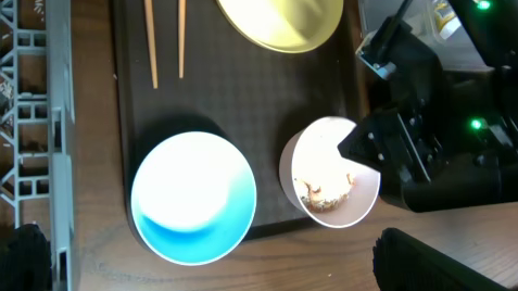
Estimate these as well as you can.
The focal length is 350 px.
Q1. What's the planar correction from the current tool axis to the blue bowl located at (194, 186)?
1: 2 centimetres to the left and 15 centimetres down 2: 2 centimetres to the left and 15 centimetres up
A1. 1: 2 centimetres to the left and 15 centimetres down

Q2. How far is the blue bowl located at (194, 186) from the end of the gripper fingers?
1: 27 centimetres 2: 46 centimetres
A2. 1: 27 centimetres

